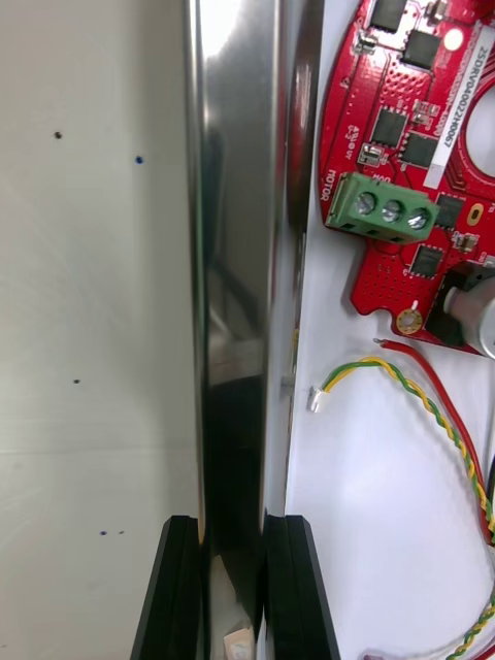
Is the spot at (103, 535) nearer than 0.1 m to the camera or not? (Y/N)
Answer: N.
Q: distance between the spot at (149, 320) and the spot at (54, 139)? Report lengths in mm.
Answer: Roughly 50 mm in a straight line.
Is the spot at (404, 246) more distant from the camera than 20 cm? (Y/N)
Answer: N.
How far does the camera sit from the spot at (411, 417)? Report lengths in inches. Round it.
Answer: Roughly 5 in from the viewpoint.
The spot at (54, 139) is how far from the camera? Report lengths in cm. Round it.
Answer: Maybe 10 cm.
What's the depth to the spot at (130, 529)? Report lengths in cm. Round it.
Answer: Around 14 cm.
